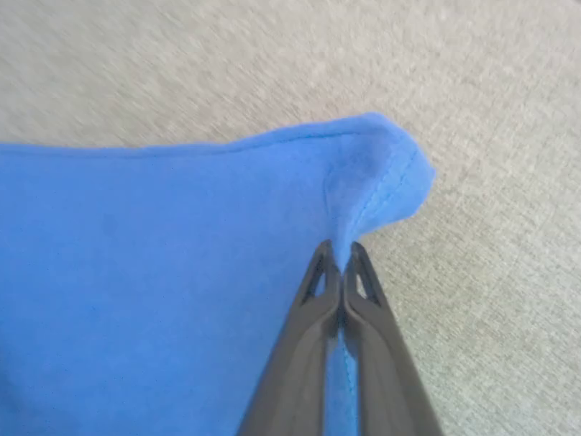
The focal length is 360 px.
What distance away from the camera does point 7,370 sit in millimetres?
133

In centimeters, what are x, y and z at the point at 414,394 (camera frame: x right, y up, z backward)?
(2.1, -3.0, -5.8)

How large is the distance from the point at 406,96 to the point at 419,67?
1.4cm

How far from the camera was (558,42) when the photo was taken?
5.35 inches

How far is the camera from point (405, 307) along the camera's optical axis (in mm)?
127

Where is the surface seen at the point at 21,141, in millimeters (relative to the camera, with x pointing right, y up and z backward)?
(-106, 30, -149)

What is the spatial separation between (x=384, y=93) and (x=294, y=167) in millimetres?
46

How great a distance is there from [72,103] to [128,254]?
0.07 m

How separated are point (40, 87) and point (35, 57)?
0.043ft

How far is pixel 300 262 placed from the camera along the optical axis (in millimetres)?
127

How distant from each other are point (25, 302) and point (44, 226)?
28 mm

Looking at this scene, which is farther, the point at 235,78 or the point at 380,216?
the point at 235,78

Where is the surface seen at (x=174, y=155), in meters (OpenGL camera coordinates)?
(-0.043, 0.024, -0.138)

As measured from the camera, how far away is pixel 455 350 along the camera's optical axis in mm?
124

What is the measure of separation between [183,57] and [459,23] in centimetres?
11.3

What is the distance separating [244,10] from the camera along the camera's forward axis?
0.473ft

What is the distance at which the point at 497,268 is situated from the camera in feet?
0.41

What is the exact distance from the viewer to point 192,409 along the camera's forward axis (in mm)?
125

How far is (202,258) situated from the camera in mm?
132
